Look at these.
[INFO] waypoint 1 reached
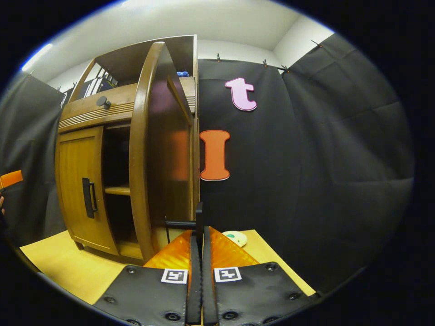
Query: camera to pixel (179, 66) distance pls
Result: 561 millimeters
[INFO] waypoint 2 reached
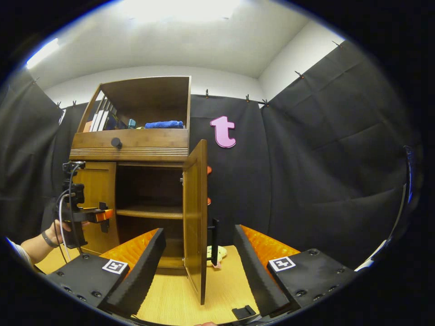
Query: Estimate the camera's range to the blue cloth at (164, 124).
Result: 506 millimeters
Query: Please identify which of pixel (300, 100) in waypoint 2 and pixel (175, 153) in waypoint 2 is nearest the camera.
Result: pixel (175, 153) in waypoint 2
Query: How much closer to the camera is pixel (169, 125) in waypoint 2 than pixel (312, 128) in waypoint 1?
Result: 127 millimeters
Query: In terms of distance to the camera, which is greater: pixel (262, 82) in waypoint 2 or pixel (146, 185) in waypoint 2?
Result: pixel (262, 82) in waypoint 2
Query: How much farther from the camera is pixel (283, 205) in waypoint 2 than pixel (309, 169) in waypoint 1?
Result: 143 millimeters
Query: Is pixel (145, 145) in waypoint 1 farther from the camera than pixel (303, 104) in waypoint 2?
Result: no
